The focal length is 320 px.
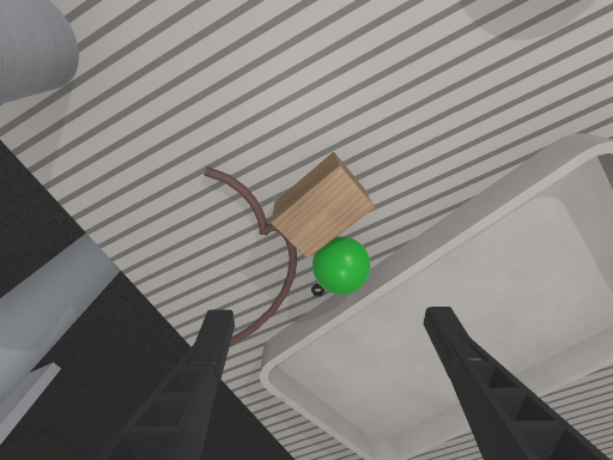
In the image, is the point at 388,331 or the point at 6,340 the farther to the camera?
the point at 6,340

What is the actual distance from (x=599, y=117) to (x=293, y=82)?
0.204 metres

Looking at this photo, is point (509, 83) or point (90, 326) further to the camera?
point (90, 326)

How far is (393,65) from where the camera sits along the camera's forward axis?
0.647 ft

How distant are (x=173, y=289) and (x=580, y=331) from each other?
368mm

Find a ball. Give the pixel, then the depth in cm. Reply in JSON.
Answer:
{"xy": [341, 266], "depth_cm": 21.5}

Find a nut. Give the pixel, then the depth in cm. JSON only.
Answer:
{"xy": [317, 292], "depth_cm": 27.1}

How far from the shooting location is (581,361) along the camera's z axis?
29.0 cm

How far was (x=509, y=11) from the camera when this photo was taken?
0.186 metres

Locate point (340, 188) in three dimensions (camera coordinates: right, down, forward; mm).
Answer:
(20, -25, 192)

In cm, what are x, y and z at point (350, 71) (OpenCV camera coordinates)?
(2.7, -9.8, 19.8)

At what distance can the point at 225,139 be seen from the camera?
0.215 metres

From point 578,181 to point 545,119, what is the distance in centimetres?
5.6

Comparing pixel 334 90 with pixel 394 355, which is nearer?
pixel 334 90

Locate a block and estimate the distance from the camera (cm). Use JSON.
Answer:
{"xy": [321, 206], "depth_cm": 19.7}

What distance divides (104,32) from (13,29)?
0.181 feet

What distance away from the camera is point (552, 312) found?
0.284 m

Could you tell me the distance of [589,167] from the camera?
0.739 ft

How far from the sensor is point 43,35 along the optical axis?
0.159m

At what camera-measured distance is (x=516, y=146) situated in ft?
0.725

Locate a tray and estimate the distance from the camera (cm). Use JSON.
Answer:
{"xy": [495, 289], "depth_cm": 27.2}
